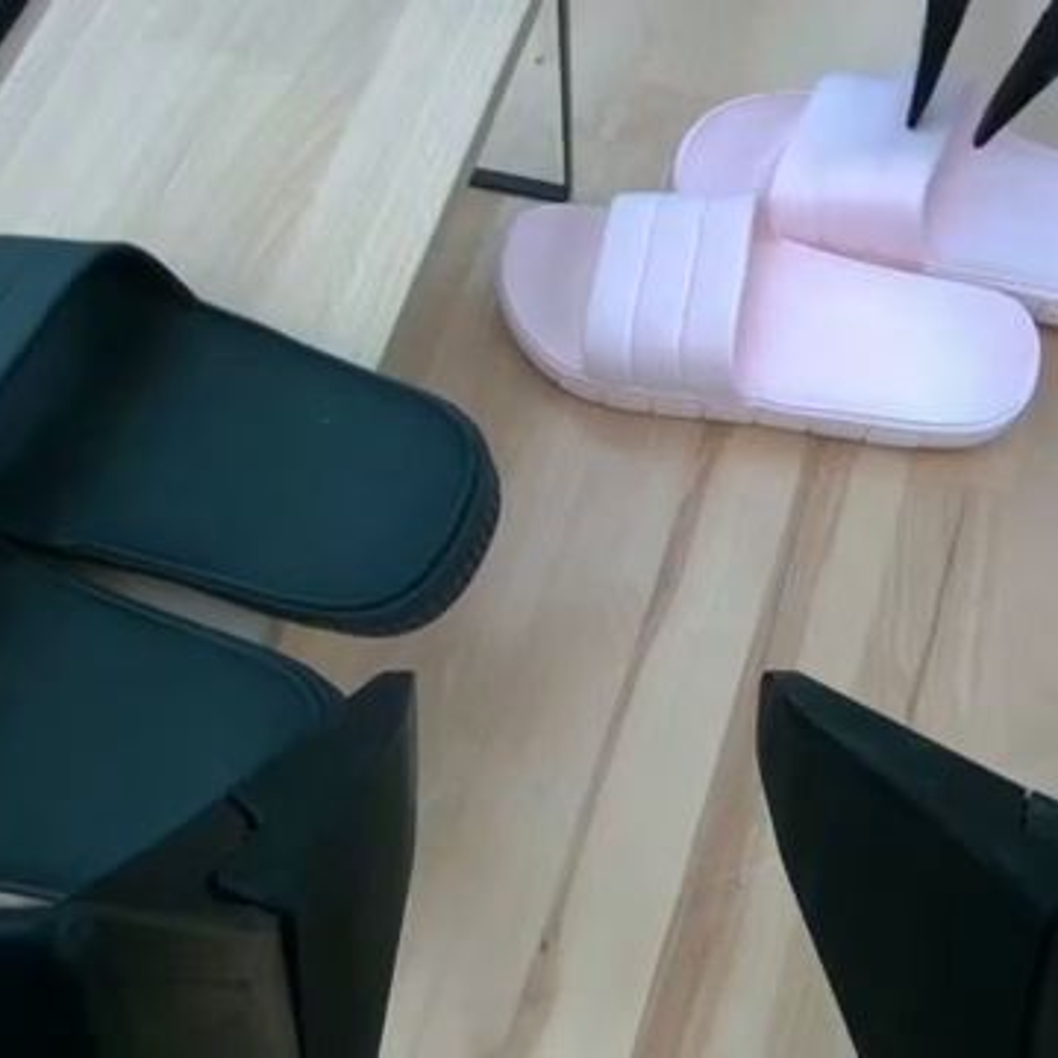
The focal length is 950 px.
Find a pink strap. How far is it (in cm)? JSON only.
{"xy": [862, 163], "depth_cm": 42.9}
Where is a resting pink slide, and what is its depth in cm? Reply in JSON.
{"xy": [1044, 224], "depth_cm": 44.1}
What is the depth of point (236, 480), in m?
0.274
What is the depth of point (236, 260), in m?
0.333
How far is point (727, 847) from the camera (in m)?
0.392
